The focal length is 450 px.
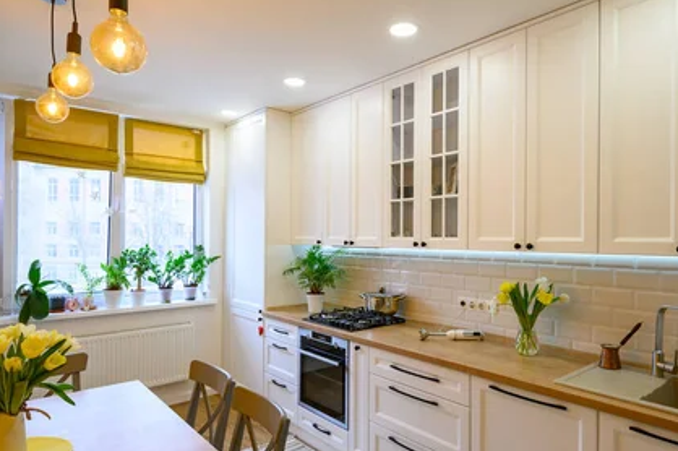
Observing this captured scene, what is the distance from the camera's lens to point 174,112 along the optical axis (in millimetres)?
4047

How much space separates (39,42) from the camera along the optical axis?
8.70ft

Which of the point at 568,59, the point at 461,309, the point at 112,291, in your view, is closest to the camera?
the point at 568,59

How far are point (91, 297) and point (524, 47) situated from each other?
3534mm

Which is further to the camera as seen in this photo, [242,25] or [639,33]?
[242,25]

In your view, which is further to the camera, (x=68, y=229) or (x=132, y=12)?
(x=68, y=229)

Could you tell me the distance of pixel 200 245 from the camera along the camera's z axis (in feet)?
13.9

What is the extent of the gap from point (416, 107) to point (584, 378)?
1748 mm

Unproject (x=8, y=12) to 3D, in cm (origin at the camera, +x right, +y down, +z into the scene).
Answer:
(-152, -99, 228)

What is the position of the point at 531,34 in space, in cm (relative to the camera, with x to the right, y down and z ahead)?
(93, -91, 212)

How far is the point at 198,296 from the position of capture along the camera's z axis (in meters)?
4.24

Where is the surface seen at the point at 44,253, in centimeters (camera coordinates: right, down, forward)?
(-221, 22, 363)

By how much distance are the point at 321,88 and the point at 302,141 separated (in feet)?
2.02

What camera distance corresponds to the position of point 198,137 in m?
4.31

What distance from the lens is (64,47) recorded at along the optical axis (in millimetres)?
2705

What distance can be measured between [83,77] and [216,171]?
2.63m

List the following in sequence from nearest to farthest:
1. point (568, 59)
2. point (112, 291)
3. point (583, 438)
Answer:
1. point (583, 438)
2. point (568, 59)
3. point (112, 291)

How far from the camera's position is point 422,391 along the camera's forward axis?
222cm

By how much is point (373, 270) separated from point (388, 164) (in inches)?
35.8

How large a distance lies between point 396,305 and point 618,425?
68.5 inches

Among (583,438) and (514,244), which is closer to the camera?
(583,438)

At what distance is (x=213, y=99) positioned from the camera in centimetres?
361

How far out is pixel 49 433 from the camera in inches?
65.1
